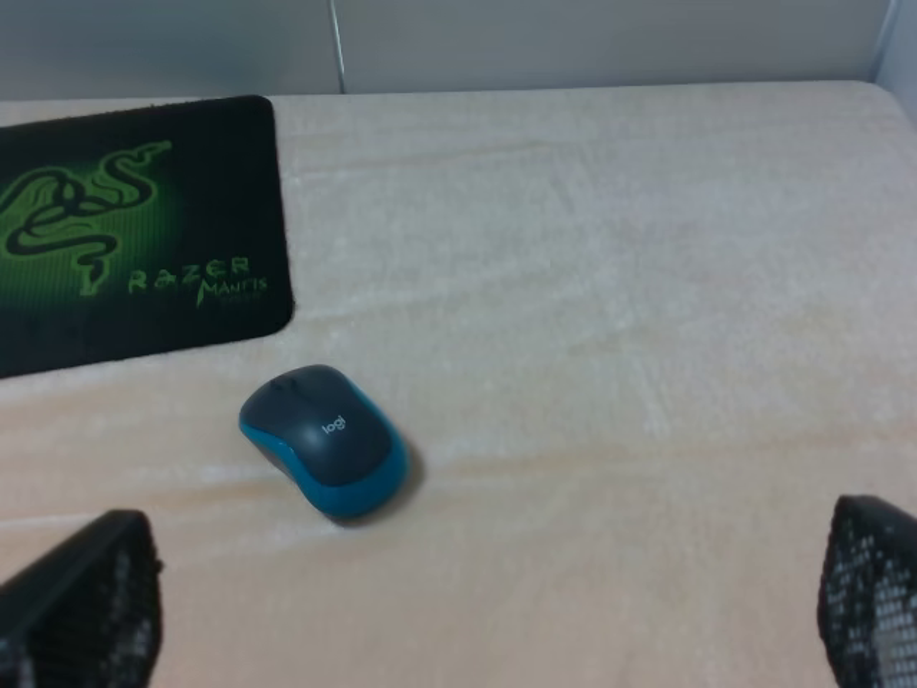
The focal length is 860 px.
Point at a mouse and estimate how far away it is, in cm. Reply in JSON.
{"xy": [310, 419], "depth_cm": 40.3}
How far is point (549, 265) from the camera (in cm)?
52.1
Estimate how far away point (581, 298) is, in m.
0.501
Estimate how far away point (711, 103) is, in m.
0.633
